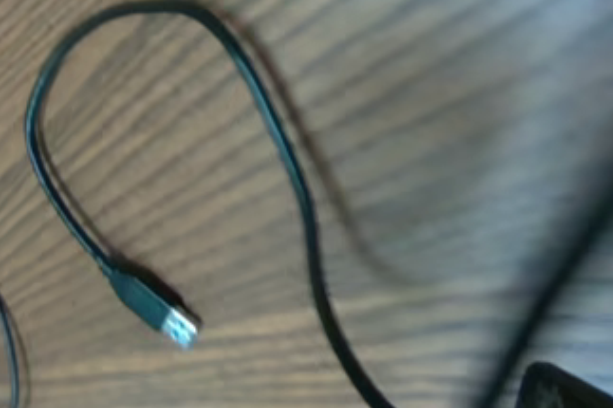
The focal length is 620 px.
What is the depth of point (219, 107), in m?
0.207
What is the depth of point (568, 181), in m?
0.153
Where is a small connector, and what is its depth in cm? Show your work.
Position in the image: (150, 298)
Edge pixels: (107, 264), (196, 335)
Apparent size = sqrt((196 - 107)^2 + (335 - 264)^2) = 114 px
Physical size: about 4.8 cm
Depth = focal length * physical size / apparent size = 620 * 4.8 / 114 = 26.1 cm
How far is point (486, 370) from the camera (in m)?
0.180
